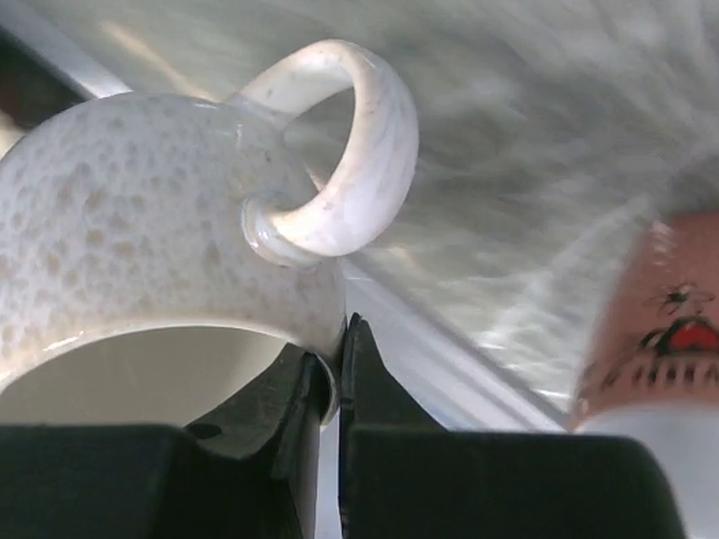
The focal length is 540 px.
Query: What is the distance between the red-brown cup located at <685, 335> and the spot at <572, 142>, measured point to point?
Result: approximately 7.6 cm
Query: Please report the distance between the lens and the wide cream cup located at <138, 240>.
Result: approximately 9.8 cm
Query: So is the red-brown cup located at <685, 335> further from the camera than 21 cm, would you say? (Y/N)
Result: N
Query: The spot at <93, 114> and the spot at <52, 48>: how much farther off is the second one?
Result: approximately 14.0 cm
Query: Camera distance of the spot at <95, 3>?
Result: approximately 22.3 cm
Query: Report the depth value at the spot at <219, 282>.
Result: approximately 10.0 cm
